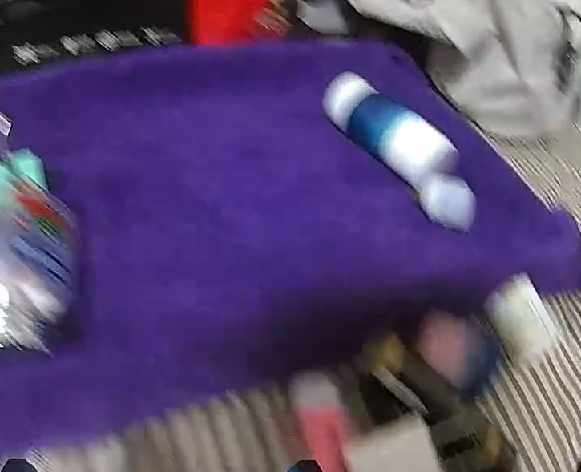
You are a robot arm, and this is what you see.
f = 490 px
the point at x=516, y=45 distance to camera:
31.7 centimetres
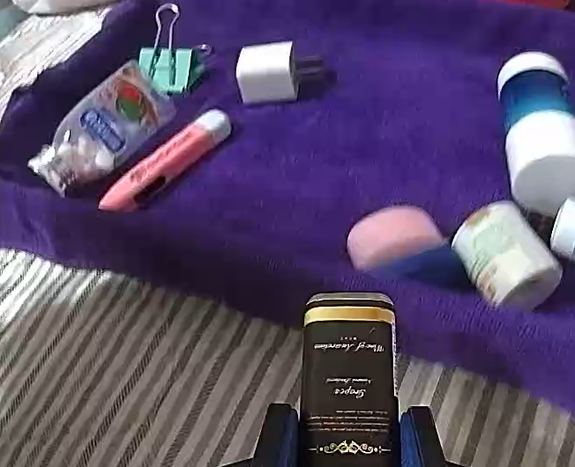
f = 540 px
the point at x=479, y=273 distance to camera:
17.6 centimetres
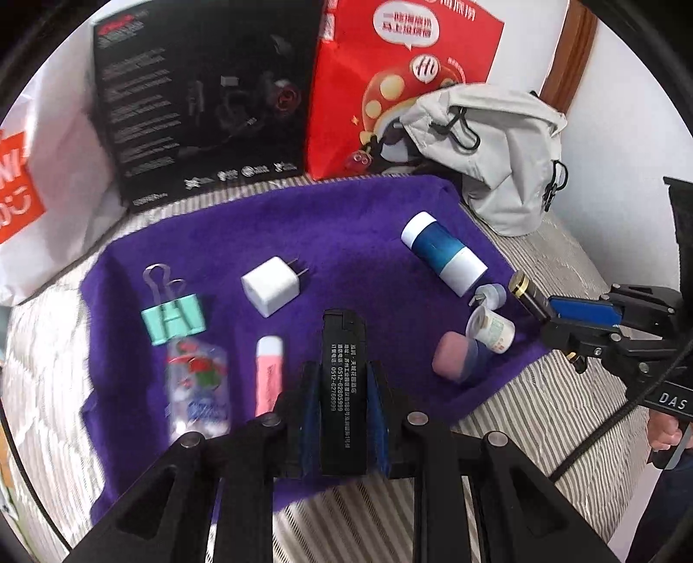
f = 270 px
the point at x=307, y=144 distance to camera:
25.5 centimetres
